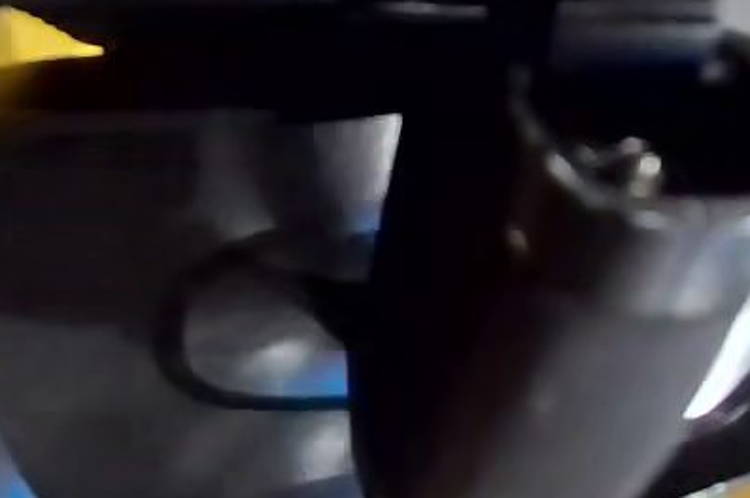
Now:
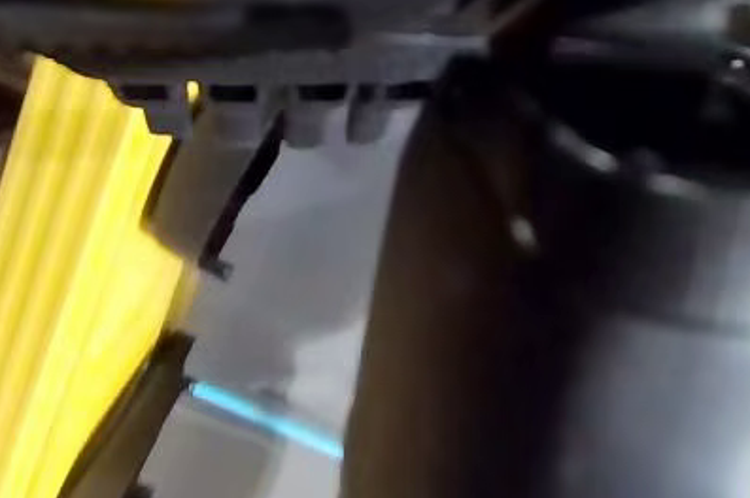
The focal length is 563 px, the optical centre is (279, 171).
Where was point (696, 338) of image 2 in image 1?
moved
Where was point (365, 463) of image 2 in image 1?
on the gripper
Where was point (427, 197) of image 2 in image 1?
on the gripper
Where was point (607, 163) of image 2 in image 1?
moved
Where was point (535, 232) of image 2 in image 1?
on the gripper
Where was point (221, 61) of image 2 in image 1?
on the gripper
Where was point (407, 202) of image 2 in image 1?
on the gripper
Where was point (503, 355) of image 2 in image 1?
on the gripper
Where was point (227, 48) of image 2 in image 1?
on the gripper
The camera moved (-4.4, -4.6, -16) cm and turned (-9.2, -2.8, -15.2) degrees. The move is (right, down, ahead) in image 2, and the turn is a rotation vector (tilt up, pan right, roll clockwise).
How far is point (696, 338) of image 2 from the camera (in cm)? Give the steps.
In image 1: it moved, so can't triangulate
Estimated depth ~ 4.5 cm
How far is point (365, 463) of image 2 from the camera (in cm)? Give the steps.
In image 1: it moves with the camera, so can't triangulate
Estimated depth ~ 7.0 cm
